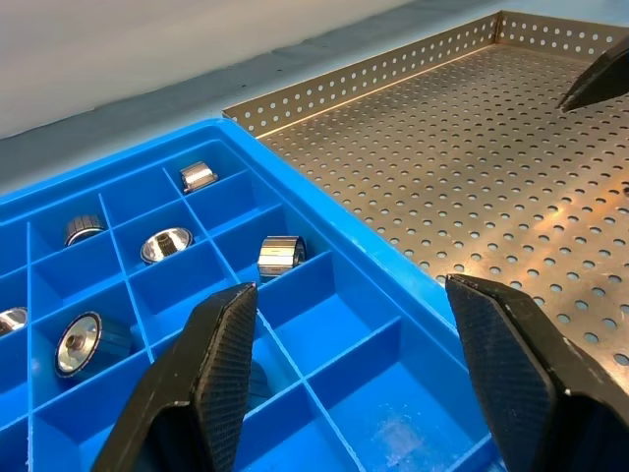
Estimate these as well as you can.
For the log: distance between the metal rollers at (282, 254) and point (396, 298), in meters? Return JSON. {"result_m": 0.076}
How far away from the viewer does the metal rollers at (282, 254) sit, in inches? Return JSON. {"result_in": 8.7}
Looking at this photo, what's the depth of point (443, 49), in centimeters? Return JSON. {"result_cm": 48.6}
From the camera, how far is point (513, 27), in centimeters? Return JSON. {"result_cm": 49.5}
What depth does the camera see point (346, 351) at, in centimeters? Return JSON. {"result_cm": 16.6}
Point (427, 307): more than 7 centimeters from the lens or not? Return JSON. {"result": true}
